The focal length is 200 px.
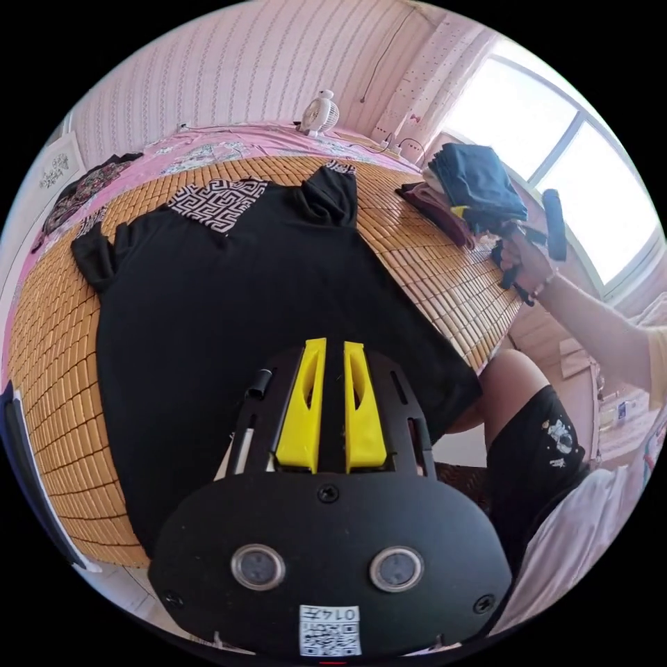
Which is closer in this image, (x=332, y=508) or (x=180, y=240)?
(x=332, y=508)

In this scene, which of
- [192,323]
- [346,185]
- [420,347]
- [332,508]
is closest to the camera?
[332,508]

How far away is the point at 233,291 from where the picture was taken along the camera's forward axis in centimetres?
22.2

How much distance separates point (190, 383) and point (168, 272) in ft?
0.542

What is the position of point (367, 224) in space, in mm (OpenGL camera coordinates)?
(67, 249, -381)

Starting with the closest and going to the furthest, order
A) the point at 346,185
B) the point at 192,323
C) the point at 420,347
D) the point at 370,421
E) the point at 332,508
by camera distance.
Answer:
the point at 332,508, the point at 370,421, the point at 192,323, the point at 420,347, the point at 346,185

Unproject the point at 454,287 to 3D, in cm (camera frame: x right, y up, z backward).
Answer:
(25.5, 11.0, -37.1)

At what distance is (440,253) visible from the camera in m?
0.418

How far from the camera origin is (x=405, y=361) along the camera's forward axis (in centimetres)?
25.0

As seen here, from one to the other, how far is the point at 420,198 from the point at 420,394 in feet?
1.803

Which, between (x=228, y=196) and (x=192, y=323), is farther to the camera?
(x=228, y=196)

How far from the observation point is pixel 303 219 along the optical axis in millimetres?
322

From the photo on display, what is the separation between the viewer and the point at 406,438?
0.065 meters

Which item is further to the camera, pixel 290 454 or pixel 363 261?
pixel 363 261

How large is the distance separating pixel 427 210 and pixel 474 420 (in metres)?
0.577

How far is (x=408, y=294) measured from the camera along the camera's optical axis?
314mm

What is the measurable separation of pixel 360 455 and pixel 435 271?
0.415m

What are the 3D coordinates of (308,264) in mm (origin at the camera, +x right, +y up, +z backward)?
(-43, 110, -275)

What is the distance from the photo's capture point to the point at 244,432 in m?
0.065

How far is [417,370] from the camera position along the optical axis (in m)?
0.248

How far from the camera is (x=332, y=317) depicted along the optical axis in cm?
24.8

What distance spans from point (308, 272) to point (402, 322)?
0.504 feet

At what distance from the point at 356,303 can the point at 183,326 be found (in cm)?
22.5
